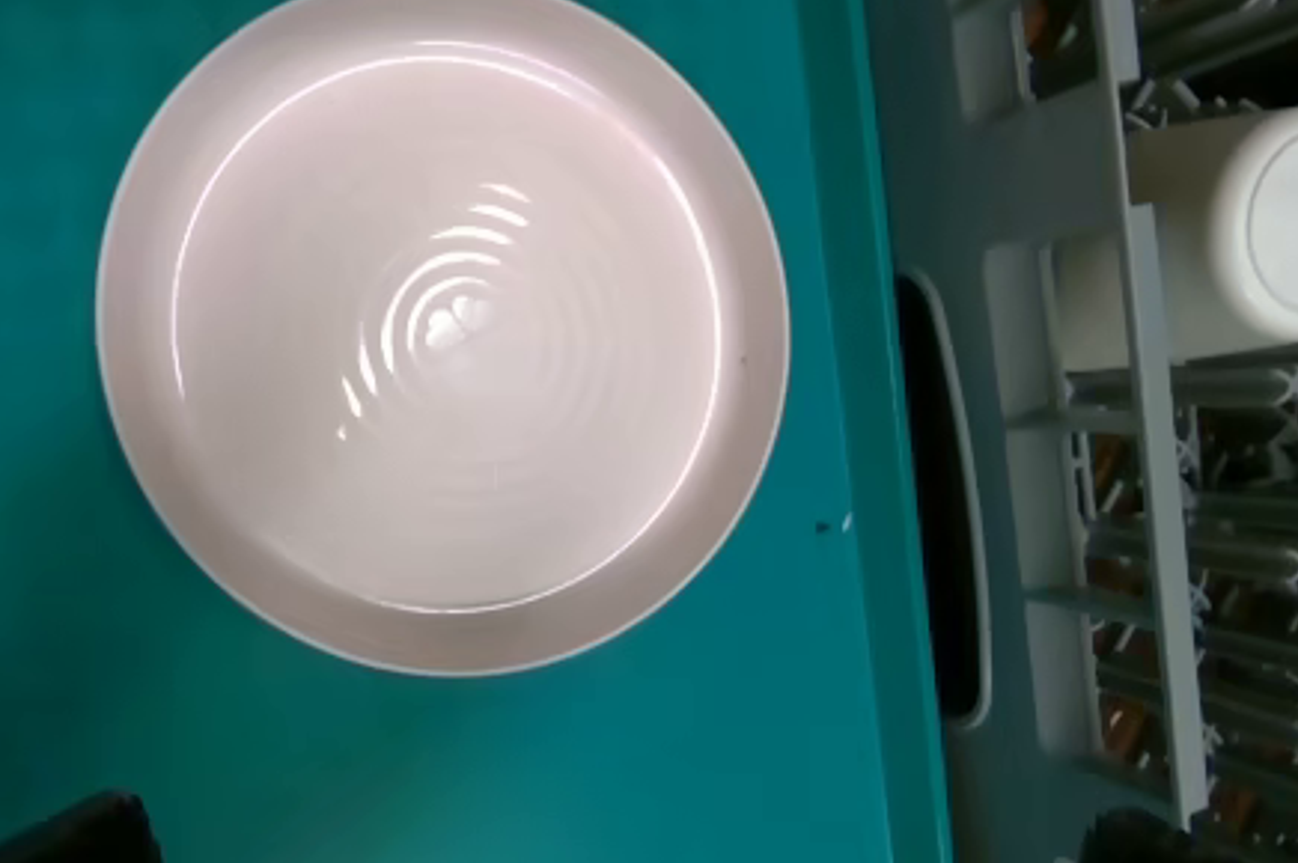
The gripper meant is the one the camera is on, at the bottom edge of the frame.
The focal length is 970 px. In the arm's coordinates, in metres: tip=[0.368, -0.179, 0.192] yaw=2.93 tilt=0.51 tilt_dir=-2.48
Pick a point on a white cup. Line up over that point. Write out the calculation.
White cup: pixel (1269, 185)
Spot straight below the gripper: (388, 573)
Error right in the picture: about 0.194 m
Error up in the picture: about 0.102 m
Picture right, in the arm's axes = (cos(yaw), sin(yaw)) = (cos(2.93), sin(2.93)) = (-0.978, 0.210)
Picture up, in the arm's axes = (-sin(yaw), cos(yaw)) = (-0.210, -0.978)
Move = error right * picture right + error up * picture up = 0.194 * (-0.978, 0.210) + 0.102 * (-0.210, -0.978) = (-0.211, -0.059) m
Target = tip + move = (0.368, -0.179) + (-0.211, -0.059) = (0.157, -0.238) m
Length of the move = sqrt((-0.211)^2 + (-0.059)^2) = 0.219 m
Lined up before the move (within 0.02 m)? 0.219 >= 0.02, so no
